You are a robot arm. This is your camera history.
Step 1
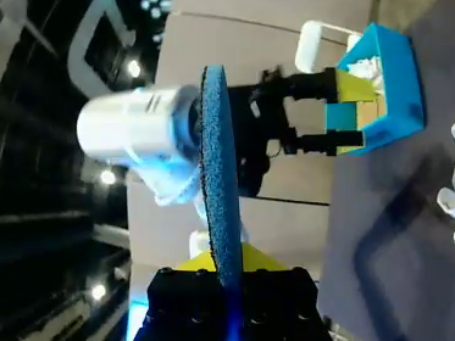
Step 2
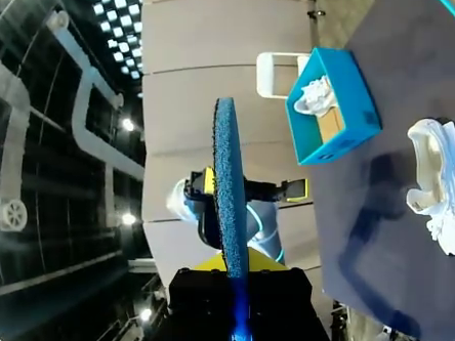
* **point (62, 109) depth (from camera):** 365 cm
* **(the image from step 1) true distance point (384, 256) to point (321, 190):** 128 cm
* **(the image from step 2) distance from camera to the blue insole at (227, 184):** 8 cm
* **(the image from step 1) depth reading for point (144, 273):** 202 cm
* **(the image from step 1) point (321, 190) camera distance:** 188 cm
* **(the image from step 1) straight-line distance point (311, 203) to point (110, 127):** 174 cm
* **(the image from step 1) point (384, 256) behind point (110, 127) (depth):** 32 cm
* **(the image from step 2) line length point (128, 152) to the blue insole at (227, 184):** 626 cm
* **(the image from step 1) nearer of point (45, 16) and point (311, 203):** point (311, 203)
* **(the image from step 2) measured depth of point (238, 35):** 187 cm
